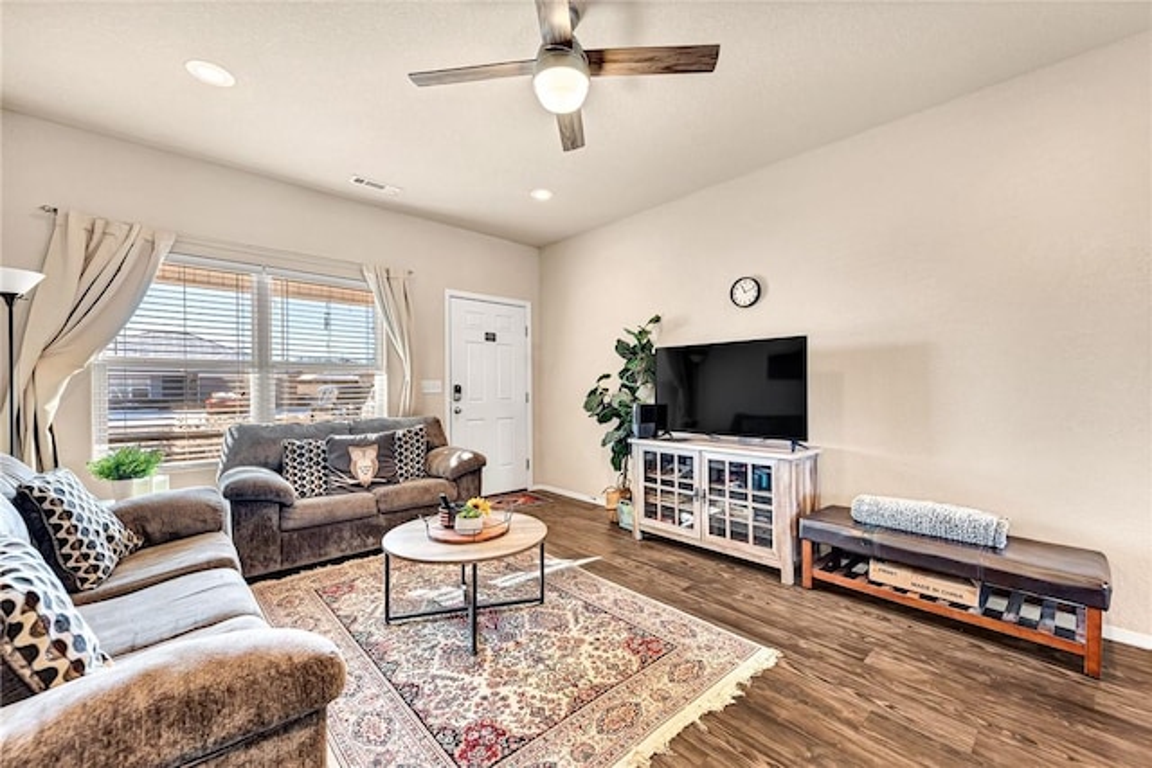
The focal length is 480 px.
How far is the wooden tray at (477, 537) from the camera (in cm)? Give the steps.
Edges: (427, 532), (509, 530)
True size: about 39.2 cm
Size in the image = sqrt((509 - 427)^2 + (532 - 530)^2) = 82 px
Distance from the camera = focal length * true size / size in the image = 480 * 39.2 / 82 = 229.5 cm
